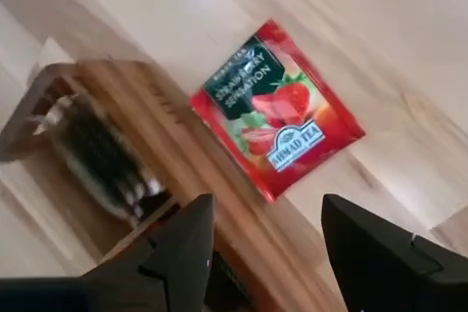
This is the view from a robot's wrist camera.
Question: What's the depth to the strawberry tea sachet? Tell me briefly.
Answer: The camera sees the strawberry tea sachet at a depth of 179 millimeters.

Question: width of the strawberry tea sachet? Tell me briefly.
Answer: Edge to edge, the strawberry tea sachet spans 66 millimeters.

